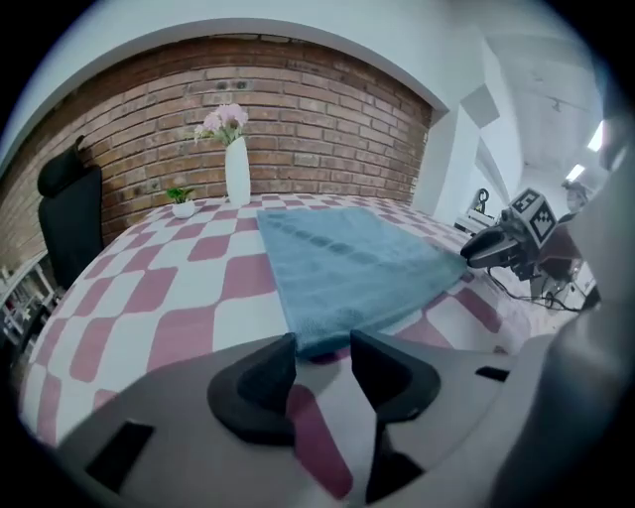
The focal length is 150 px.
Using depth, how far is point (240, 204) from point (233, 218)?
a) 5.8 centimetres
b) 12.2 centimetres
b) 12.2 centimetres
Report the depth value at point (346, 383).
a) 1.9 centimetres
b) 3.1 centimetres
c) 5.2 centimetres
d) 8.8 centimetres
d) 8.8 centimetres
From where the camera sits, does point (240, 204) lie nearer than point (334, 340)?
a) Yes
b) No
b) No
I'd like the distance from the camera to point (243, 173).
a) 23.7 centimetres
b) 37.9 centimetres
b) 37.9 centimetres
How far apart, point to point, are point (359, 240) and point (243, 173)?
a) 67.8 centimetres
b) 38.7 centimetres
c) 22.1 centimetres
b) 38.7 centimetres
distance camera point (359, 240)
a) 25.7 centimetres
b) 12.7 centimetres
a) 25.7 centimetres
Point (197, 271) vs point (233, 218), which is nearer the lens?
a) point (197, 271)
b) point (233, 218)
a) point (197, 271)
